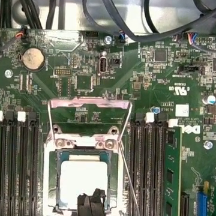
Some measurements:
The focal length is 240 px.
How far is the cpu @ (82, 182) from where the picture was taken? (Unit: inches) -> That's 8.6 inches.
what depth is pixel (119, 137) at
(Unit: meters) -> Depth: 0.229 meters.
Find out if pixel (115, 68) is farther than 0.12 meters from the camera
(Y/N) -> Y
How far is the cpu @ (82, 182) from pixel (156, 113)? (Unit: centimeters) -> It's about 9.4 centimeters.
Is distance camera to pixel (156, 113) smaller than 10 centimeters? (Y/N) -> N
